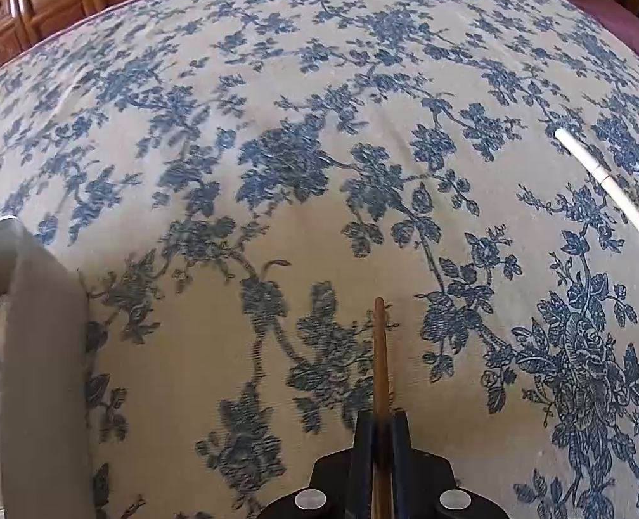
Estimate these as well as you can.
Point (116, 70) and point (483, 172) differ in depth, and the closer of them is point (483, 172).
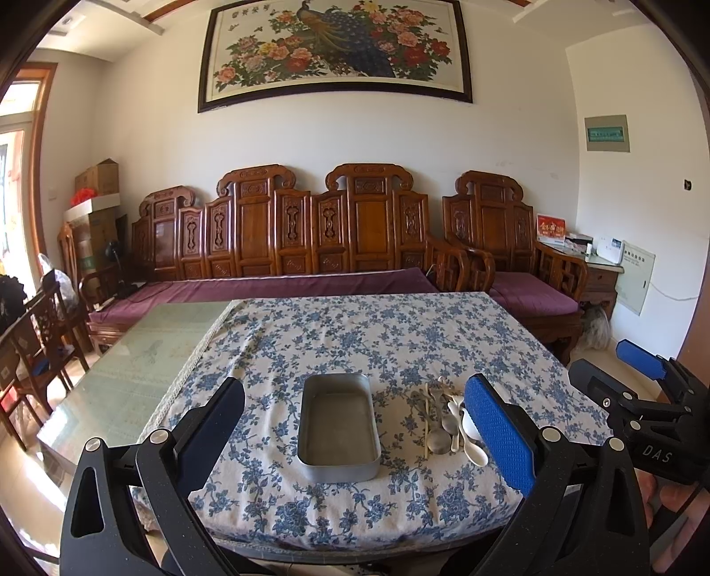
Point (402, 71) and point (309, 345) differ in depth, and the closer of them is point (309, 345).
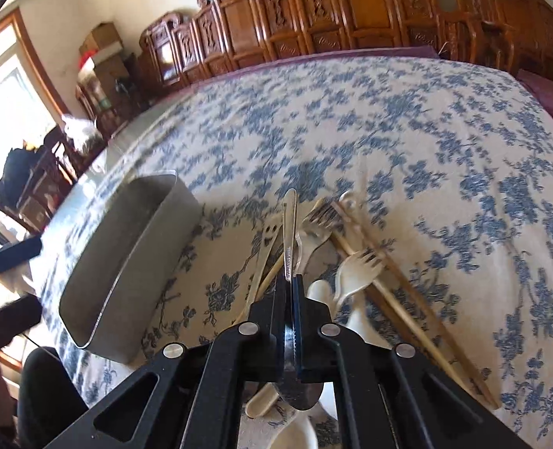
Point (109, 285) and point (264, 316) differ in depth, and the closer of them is point (264, 316).
